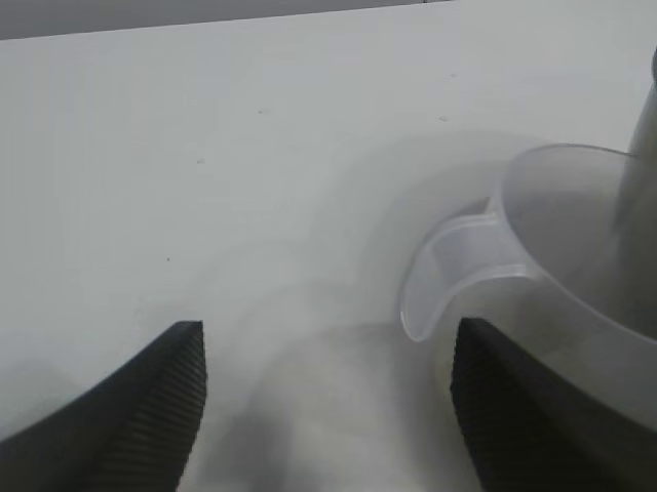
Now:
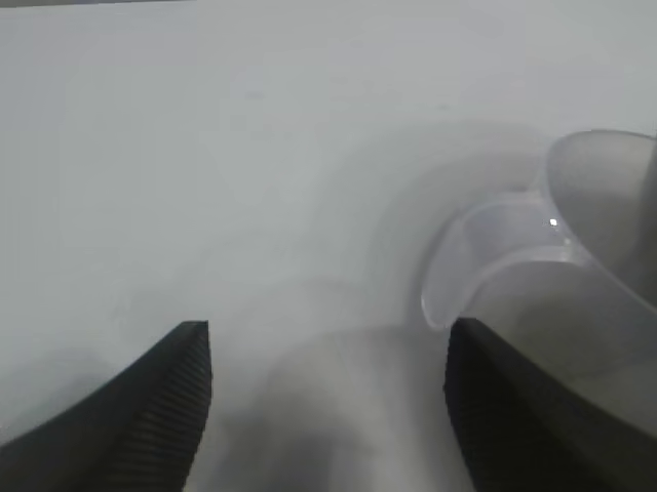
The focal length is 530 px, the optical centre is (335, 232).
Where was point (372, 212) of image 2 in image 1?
[365, 218]
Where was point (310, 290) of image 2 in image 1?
[304, 292]
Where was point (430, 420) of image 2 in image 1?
[415, 410]
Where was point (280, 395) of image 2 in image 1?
[275, 389]
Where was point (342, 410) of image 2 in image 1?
[332, 402]
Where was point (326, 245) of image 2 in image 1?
[321, 250]
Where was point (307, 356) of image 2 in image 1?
[300, 353]
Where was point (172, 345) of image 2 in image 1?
on the gripper
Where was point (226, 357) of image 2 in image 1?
[225, 355]
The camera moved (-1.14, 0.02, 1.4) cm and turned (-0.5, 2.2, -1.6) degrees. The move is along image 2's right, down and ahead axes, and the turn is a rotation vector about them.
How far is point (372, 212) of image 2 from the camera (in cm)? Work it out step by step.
In image 1: (365, 218)
Lens distortion: small
Without the rotation = (365, 218) rotated by (0.5, -2.2, 1.6) degrees = (345, 214)
Shift in x = 345 - 372 = -27 px
Pixels from centre = 345 - 335 = 10 px
Depth = (focal length × move right - pixels from centre × move ahead) / shift = (530 × (-1.14) - 10 × 1.4) / (-27) = (-604.2 - 14) / (-27) = -618.2 / (-27) = 22.9 cm
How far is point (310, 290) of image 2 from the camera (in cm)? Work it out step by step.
In image 1: (304, 292)
Lens distortion: small
Without the rotation = (304, 292) rotated by (0.5, -2.2, 1.6) degrees = (282, 286)
Shift in x = 282 - 310 = -28 px
Pixels from centre = 282 - 335 = -53 px
Depth = (focal length × move right - pixels from centre × move ahead) / shift = (530 × (-1.14) - (-53) × 1.4) / (-28) = (-604.2 - (-74.2)) / (-28) = -530 / (-28) = 18.9 cm
